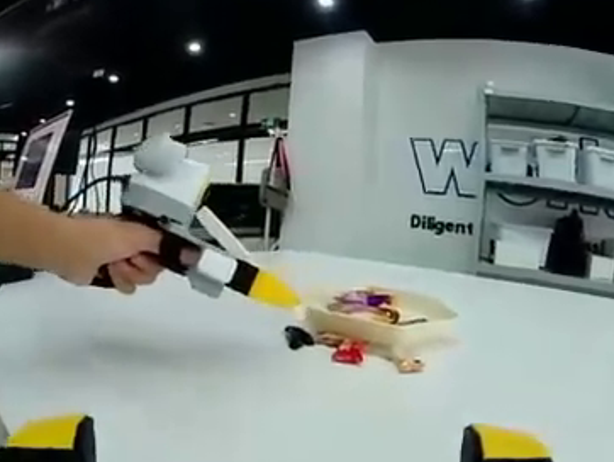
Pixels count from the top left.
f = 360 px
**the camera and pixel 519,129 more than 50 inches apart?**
Yes.

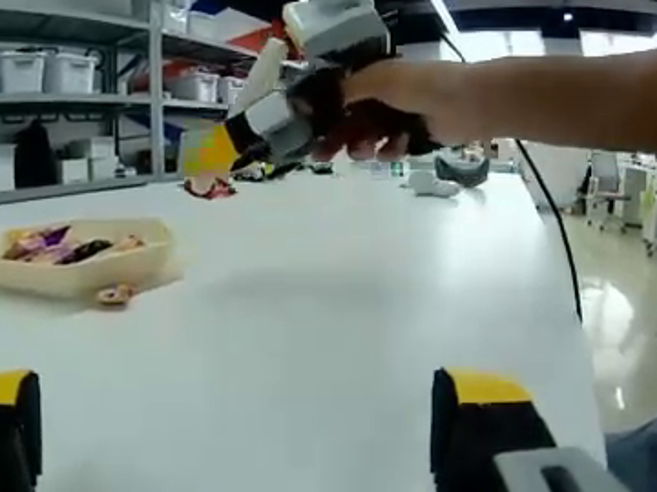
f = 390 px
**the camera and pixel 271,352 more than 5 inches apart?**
Yes.

